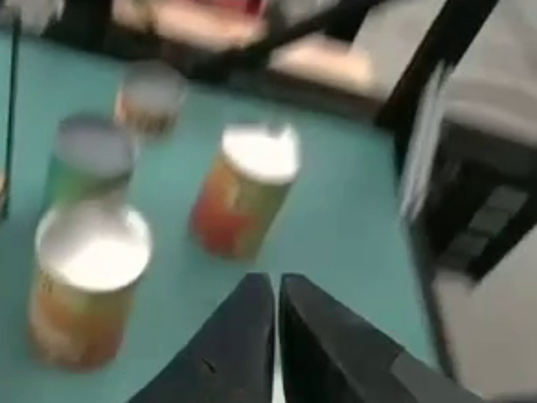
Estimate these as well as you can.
### Does the can located at x=92, y=243 measure less than 13 cm from side to side?
yes

### Depth to the can located at x=92, y=243, please. Tell me briefly.
That's 34.8 cm.

### The length of the can located at x=92, y=243 is what? Tell me briefly.
Roughly 10.8 cm.

